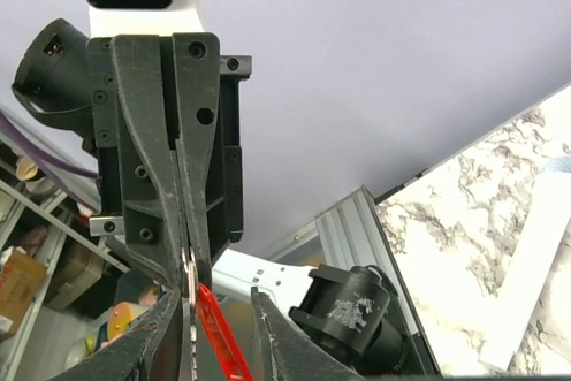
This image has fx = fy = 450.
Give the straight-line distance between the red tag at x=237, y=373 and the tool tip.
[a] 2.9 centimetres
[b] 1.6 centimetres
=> [a] 2.9 centimetres
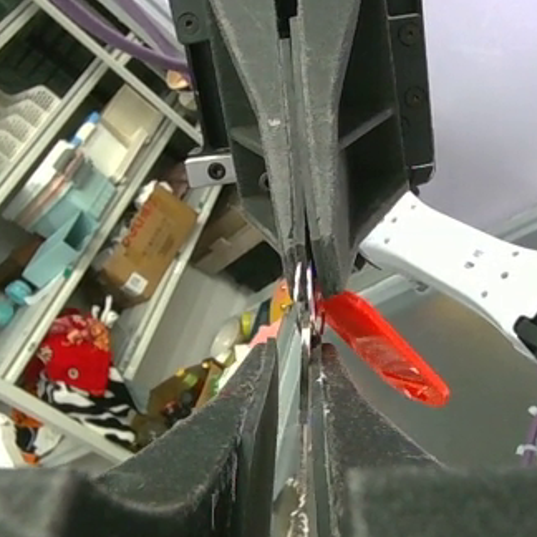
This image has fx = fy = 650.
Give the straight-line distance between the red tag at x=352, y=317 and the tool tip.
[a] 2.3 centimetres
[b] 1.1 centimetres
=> [a] 2.3 centimetres
